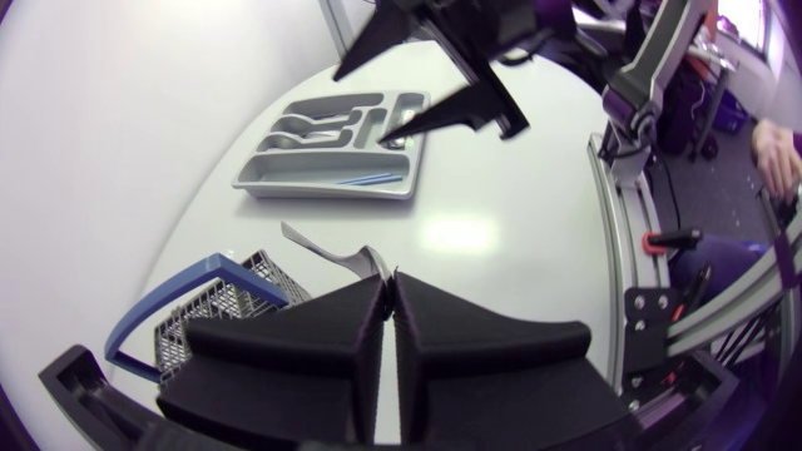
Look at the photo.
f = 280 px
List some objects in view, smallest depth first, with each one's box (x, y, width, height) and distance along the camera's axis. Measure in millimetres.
dish rack basket: [105, 251, 206, 136]; 210 mm
gray cutlery tray: [232, 91, 198, 108]; 569 mm

